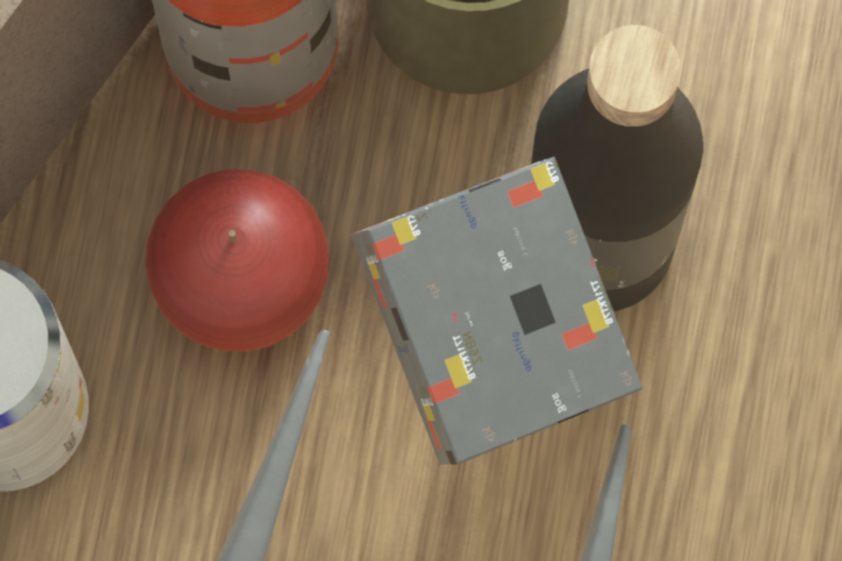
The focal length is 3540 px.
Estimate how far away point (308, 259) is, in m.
1.329
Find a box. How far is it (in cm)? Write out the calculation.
Pixel: (497, 312)
Edges: (452, 195), (542, 429)
Size in the image = √((542 - 452)² + (429 - 195)²) = 251 px
True size ≈ 8.2 cm
Depth = focal length × true size / size in the image = 3540 × 8.2 / 251 = 115.6 cm
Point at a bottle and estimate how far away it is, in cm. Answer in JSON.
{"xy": [625, 157], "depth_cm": 120.9}
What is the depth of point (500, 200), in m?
1.157
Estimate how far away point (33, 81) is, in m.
1.306
